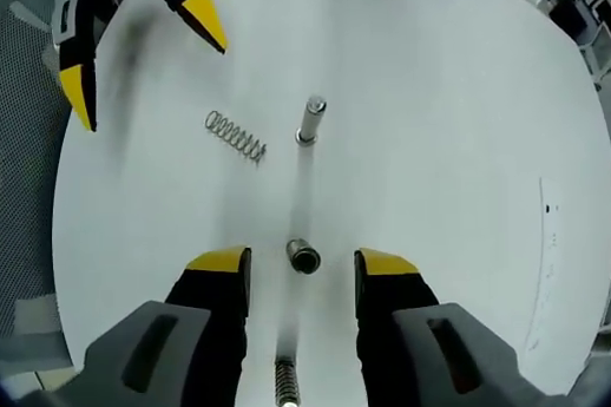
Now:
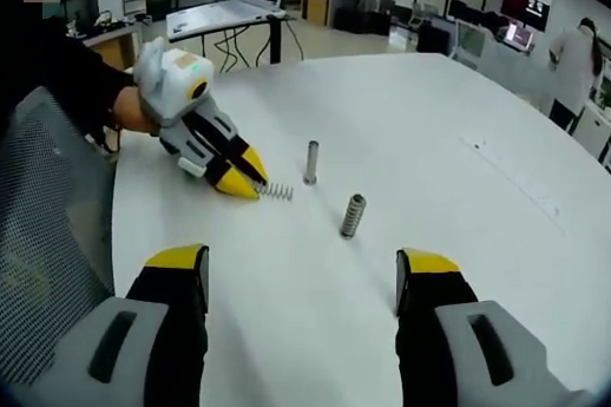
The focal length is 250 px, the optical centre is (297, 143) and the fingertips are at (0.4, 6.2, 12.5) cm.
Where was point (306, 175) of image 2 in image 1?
[301, 131]
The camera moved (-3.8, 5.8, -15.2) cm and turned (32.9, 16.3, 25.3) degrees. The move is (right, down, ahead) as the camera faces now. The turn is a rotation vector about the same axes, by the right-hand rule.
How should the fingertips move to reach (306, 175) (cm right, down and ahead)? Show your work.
In image 1: (301, 131)
Lens distortion: small
Without the rotation = (301, 131) rotated by (-32.9, -16.3, -25.3) degrees = (253, 304)
Parallax in y = 304 - 175 = 129 px
Pixels from centre = 304 - 143 = 161 px
Depth = (focal length * move down - pixels from centre * move ahead) / parallax = (250 * 5.8 - 161 * (-15.2)) / 129 = (1450 - (-2447.2)) / 129 = 3897.2 / 129 = 30.2 cm
Right of the camera = (x - centre x) * depth / focal length = (306 - 297) * 30.2 / 250 = 1.1 cm
Down from the camera = (y - centre y) * depth / focal length = (175 - 143) * 30.2 / 250 = 3.9 cm
From the fingertips = (right, down, depth) - fingertips = (1.1, 3.9, 30.2) - (0.4, 6.2, 12.5) = (0.7, -2.3, 17.7) cm
If I closed now, would that point be between the fingertips? no
